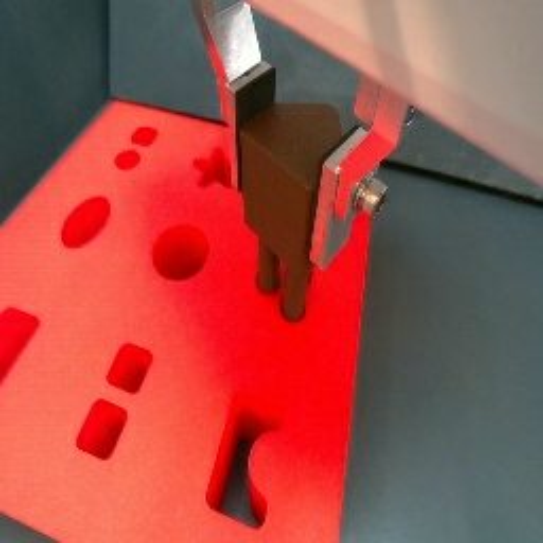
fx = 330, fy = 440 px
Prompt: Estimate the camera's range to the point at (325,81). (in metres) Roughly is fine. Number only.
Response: 0.34

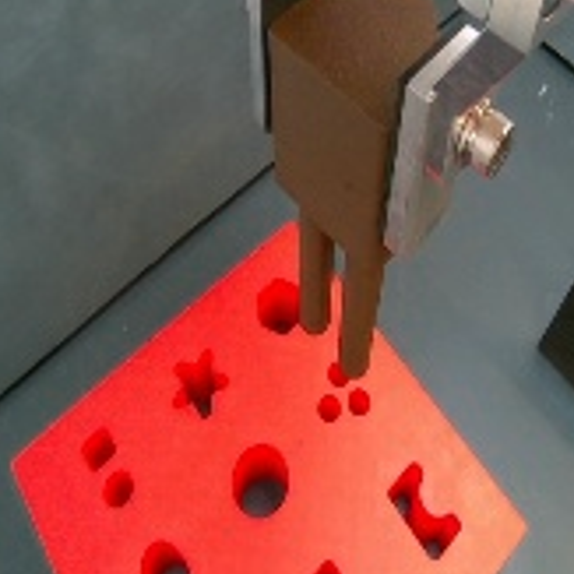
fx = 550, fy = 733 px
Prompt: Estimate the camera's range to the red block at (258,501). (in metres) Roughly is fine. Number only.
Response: 0.38

